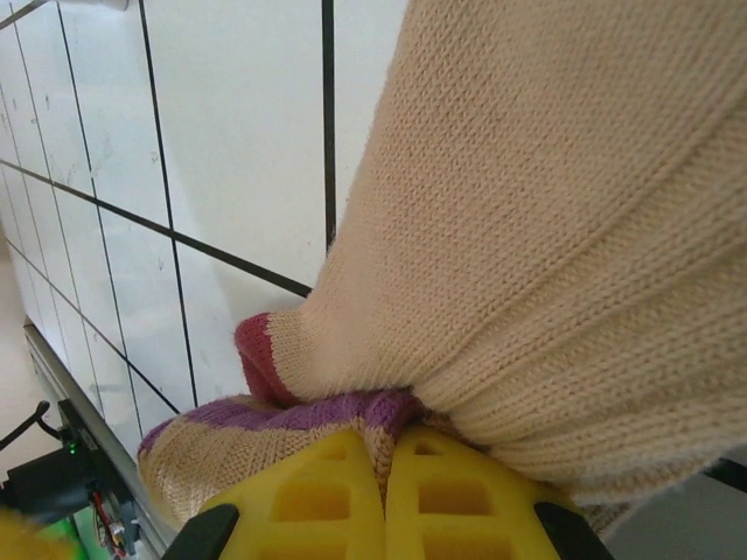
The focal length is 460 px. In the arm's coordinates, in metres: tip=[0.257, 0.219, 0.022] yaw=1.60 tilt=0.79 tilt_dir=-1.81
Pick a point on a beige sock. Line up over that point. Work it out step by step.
Beige sock: pixel (560, 233)
Going straight down, the gripper lands at: (436, 419)
Error right in the image ≈ 0.030 m
Error up in the image ≈ 0.048 m
Image right, in the arm's axes = (cos(yaw), sin(yaw)) = (cos(1.60), sin(1.60)) = (-0.029, 1.000)
Image up, in the arm's axes = (-sin(yaw), cos(yaw)) = (-1.000, -0.029)
Move = error right * image right + error up * image up = 0.030 * (-0.029, 1.000) + 0.048 * (-1.000, -0.029) = (-0.049, 0.029) m
Goal = tip + move = (0.257, 0.219) + (-0.049, 0.029) = (0.208, 0.248) m
Distance to move = sqrt((-0.049)^2 + 0.029^2) = 0.057 m
Lined up to begin with (within 0.02 m)? 0.057 >= 0.02, so no
